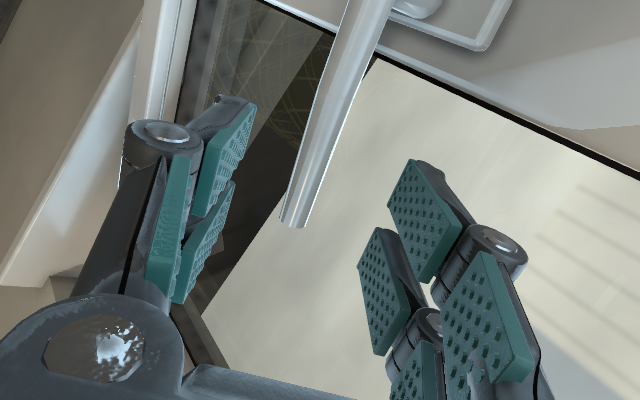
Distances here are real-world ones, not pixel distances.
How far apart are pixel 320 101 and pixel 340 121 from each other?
1.2cm

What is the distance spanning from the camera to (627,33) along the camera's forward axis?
0.13 meters

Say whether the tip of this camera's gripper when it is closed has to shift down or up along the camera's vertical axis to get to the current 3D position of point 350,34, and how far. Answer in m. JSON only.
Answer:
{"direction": "up", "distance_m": 0.071}

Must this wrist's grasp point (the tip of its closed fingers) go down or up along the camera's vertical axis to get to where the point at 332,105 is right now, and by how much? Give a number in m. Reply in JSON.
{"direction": "up", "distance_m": 0.046}

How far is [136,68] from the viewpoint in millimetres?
483

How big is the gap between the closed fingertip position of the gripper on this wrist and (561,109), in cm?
10.3

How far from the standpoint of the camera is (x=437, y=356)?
0.322 feet

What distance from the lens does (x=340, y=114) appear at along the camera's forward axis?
0.553ft

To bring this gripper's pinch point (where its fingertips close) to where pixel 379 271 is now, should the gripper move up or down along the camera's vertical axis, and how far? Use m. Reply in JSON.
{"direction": "down", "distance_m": 0.020}

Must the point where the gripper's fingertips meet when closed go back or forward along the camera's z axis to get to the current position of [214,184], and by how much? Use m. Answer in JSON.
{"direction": "back", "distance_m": 0.035}

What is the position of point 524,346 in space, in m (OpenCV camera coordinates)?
(0.033, 0.023, 0.062)

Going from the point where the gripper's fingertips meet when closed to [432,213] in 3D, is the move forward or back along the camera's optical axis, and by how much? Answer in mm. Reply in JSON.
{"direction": "back", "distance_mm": 21}

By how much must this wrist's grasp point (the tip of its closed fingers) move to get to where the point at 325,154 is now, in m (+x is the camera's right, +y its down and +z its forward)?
(0.006, -0.026, 0.049)

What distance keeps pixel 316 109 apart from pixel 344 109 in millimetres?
12

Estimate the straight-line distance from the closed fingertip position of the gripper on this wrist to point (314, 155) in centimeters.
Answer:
5.4

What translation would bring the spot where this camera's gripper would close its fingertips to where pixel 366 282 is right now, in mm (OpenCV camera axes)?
(20, 26, 13)

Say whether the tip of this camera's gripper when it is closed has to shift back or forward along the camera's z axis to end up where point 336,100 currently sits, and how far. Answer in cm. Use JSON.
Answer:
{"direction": "forward", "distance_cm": 3.5}

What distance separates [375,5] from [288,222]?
10.5 centimetres

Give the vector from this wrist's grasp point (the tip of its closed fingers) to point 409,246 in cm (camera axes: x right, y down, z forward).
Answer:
(3.0, 0.9, -1.5)

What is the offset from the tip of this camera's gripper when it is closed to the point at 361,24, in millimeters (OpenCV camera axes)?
(19, -74, 22)
